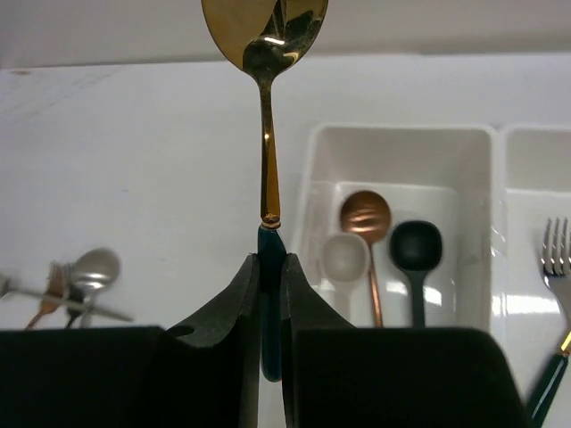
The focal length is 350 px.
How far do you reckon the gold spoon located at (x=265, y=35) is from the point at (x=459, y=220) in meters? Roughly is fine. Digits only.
0.27
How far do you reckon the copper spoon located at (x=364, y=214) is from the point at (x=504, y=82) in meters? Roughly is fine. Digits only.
0.22
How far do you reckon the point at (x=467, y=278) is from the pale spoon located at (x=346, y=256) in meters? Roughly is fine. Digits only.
0.10
